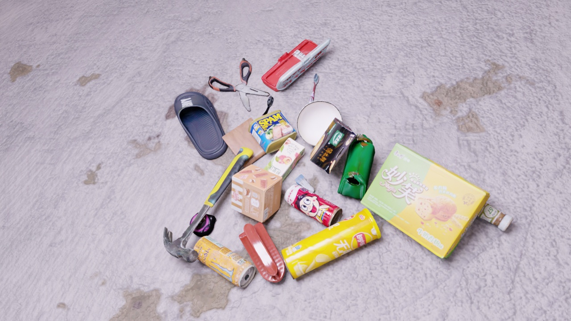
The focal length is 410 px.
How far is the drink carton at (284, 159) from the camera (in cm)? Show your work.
Opposite edges: (298, 142), (274, 173)
Real size parallel to the image plane: about 9.9 cm
Apparent size = sqrt((298 - 274)^2 + (173 - 142)^2) = 39 px
Depth = focal length * real size / apparent size = 410 * 9.9 / 39 = 104.1 cm
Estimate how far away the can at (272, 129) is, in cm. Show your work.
Opposite edges: (254, 119), (278, 149)
Real size parallel to the image plane: about 10.1 cm
Apparent size = sqrt((278 - 254)^2 + (149 - 119)^2) = 38 px
Depth = focal length * real size / apparent size = 410 * 10.1 / 38 = 109.0 cm
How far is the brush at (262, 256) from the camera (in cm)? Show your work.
Opposite edges: (246, 223), (279, 281)
Real size parallel to the image plane: about 14.9 cm
Apparent size = sqrt((279 - 246)^2 + (281 - 223)^2) = 67 px
Depth = focal length * real size / apparent size = 410 * 14.9 / 67 = 91.2 cm
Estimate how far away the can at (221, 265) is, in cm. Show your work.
Opposite edges: (196, 242), (251, 280)
Real size parallel to the image plane: about 15.3 cm
Apparent size = sqrt((251 - 196)^2 + (280 - 242)^2) = 67 px
Depth = focal length * real size / apparent size = 410 * 15.3 / 67 = 93.6 cm
